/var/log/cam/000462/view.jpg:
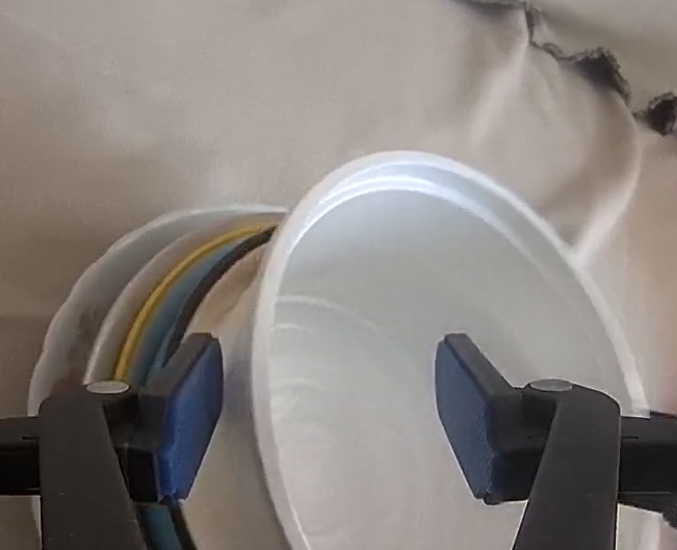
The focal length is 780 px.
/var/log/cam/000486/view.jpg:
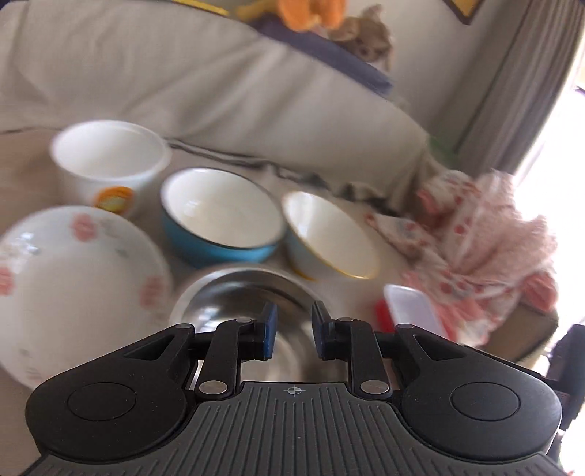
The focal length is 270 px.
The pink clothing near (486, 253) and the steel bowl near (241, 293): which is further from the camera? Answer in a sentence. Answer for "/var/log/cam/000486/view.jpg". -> The farther one is the pink clothing.
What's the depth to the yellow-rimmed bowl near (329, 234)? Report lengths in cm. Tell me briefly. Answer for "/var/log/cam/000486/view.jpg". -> Looks like 41.1 cm.
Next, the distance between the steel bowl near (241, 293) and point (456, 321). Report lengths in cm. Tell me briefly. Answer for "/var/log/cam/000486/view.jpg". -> Somewhere around 39.1 cm.
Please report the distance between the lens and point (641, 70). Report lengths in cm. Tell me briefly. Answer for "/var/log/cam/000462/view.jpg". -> 69.9 cm.
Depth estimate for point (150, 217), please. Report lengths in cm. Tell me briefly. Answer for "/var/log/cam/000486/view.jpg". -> Estimated at 31.4 cm.
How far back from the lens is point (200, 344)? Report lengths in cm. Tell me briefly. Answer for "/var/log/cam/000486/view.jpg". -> Around 8.8 cm.
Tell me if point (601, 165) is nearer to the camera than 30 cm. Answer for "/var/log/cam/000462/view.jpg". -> No
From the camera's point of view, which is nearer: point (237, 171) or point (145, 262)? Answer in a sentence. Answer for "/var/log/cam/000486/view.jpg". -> It's point (145, 262).
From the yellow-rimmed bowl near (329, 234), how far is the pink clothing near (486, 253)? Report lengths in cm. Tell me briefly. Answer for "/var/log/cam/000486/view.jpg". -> roughly 36.9 cm
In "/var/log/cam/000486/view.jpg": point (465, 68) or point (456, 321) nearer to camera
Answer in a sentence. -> It's point (456, 321).
